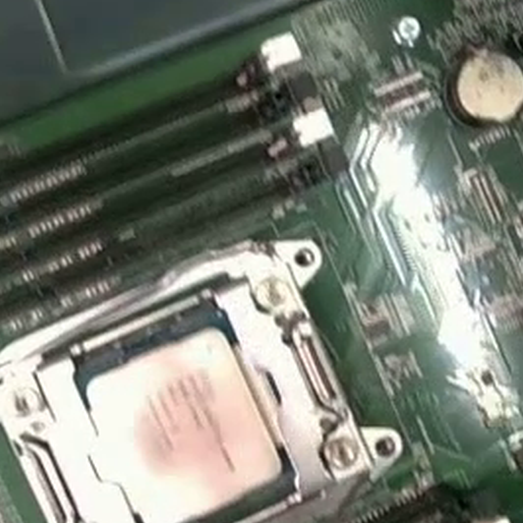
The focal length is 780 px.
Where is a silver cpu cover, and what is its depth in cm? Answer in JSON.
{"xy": [177, 423], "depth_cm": 19.8}
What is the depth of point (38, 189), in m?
0.201
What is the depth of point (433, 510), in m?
0.211
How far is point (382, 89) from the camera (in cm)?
21.5
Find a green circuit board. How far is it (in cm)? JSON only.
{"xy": [466, 236], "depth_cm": 21.7}
